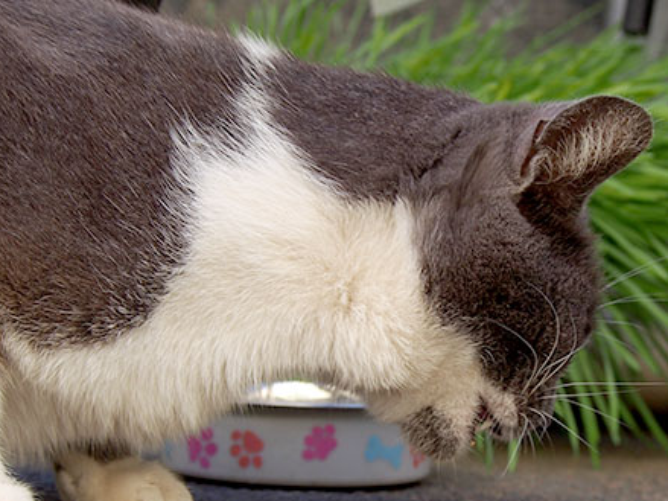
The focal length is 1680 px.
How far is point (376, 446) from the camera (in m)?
0.913
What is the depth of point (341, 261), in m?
0.723
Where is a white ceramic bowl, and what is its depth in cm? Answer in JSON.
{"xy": [300, 443], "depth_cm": 90.0}
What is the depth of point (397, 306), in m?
0.721
